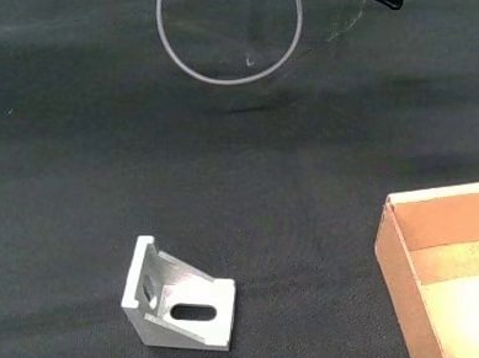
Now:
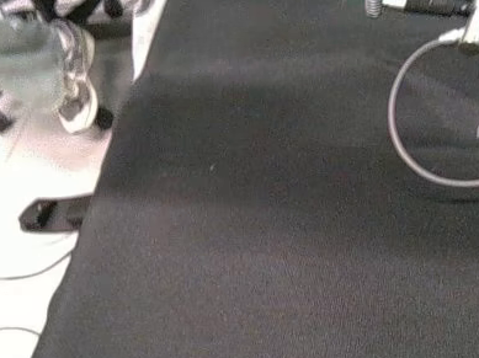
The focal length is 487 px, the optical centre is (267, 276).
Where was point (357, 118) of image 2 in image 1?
[145, 61]
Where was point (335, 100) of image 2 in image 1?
[123, 49]
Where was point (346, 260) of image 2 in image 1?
[147, 166]
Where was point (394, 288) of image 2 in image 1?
[190, 180]
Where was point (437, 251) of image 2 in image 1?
[223, 149]
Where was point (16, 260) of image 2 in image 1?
out of view
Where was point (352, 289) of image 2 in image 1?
[154, 187]
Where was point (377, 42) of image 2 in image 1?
[156, 4]
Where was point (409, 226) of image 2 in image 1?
[198, 135]
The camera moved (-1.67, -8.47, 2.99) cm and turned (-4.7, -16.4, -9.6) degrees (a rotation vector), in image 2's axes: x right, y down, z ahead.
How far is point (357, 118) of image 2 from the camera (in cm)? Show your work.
Match in image 1: (145, 61)
Lens distortion: small
With the camera's turn undone = (145, 61) rotated by (4.7, 16.4, 9.6) degrees = (326, 10)
Parallax in y = 10 - 118 = -108 px
Pixels from centre = 10 - 276 = -266 px
Depth = (focal length * move down - pixels from centre * move ahead) / parallax = (487 * (-8.47) - (-266) * 2.99) / (-108) = (-4124.89 - (-795.34)) / (-108) = -3329.55 / (-108) = 30.8 cm
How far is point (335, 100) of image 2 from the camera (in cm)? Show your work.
Match in image 1: (123, 49)
Lens distortion: small
With the camera's turn undone = (123, 49) rotated by (4.7, 16.4, 9.6) degrees = (306, -3)
Parallax in y = -3 - 100 = -103 px
Pixels from centre = -3 - 276 = -279 px
Depth = (focal length * move down - pixels from centre * move ahead) / parallax = (487 * (-8.47) - (-279) * 2.99) / (-103) = (-4124.89 - (-834.21)) / (-103) = -3290.68 / (-103) = 31.9 cm
